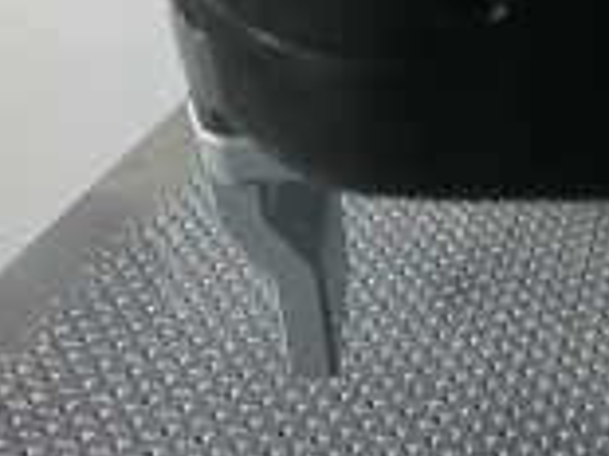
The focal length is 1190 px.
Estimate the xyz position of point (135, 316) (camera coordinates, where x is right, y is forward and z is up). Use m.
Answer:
(-0.104, 0.759, -0.055)

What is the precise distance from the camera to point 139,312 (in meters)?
0.762

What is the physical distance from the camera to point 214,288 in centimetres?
78.6

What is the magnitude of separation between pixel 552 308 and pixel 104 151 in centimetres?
115.0

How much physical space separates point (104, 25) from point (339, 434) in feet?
3.797

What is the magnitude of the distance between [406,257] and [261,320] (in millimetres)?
125

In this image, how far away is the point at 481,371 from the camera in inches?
28.29

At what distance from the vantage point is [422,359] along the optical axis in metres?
0.728

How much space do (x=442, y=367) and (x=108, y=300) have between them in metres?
0.215

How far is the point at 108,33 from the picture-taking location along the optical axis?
1.719 m

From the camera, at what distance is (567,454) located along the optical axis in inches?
25.75

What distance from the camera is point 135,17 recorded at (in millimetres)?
1694

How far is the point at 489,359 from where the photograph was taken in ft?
2.391

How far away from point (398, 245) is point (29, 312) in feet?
0.817

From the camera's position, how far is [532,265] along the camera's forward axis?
2.692 feet

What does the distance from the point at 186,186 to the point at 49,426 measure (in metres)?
0.270

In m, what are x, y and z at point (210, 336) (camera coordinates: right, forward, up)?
(-0.057, 0.745, -0.067)

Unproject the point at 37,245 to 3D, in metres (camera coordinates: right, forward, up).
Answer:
(-0.175, 0.825, -0.012)
